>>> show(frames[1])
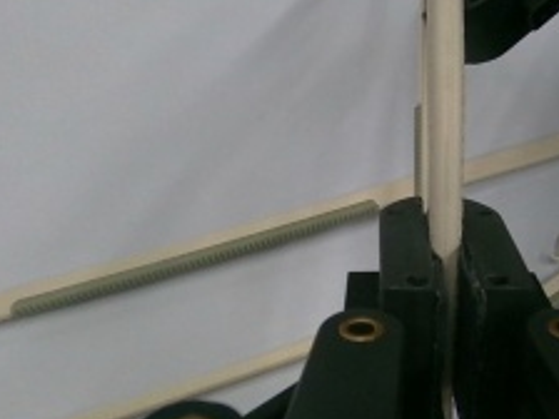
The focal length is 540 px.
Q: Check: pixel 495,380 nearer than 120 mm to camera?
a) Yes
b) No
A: a
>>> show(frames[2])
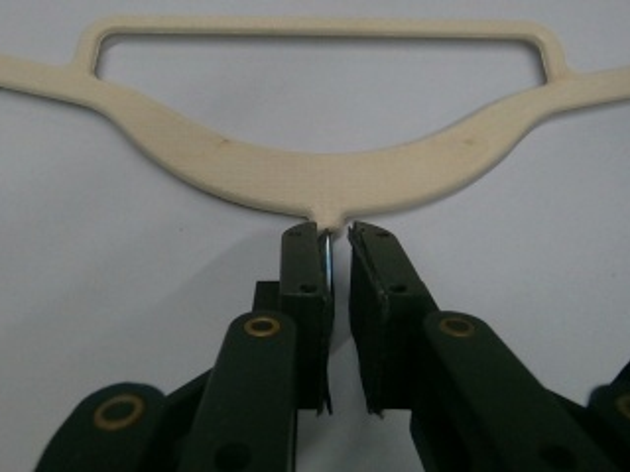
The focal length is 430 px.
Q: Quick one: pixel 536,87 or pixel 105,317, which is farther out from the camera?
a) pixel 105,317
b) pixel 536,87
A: b
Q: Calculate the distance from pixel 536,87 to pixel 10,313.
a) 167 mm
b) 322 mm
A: a
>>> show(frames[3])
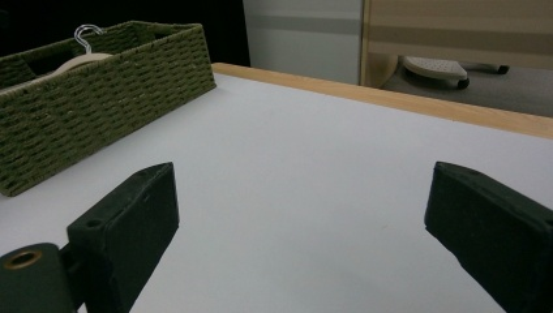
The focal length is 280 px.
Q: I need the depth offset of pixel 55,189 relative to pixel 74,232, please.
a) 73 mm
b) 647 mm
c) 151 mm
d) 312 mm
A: d
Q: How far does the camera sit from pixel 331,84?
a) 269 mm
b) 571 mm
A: b
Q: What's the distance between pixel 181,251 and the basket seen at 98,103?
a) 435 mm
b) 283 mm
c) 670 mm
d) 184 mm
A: b
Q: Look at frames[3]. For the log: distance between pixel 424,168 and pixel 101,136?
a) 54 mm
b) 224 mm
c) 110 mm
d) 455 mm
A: d
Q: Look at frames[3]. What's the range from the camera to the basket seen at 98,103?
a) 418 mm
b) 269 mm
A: a
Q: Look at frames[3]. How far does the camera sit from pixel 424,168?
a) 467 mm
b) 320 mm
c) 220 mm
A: b
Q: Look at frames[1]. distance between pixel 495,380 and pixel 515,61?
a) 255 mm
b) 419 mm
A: a
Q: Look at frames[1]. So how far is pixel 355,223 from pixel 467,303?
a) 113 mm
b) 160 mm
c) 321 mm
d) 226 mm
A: b
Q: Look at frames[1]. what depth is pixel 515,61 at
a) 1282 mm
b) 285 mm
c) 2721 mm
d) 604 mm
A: b
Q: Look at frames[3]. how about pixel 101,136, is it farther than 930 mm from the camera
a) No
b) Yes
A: a
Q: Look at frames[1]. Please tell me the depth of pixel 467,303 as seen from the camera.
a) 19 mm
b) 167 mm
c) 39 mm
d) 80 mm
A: d
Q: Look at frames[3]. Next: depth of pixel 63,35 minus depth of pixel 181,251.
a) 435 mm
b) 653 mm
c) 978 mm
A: b
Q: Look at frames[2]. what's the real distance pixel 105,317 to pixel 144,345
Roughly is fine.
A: 13 mm
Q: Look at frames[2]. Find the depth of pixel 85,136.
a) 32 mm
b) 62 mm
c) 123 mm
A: c
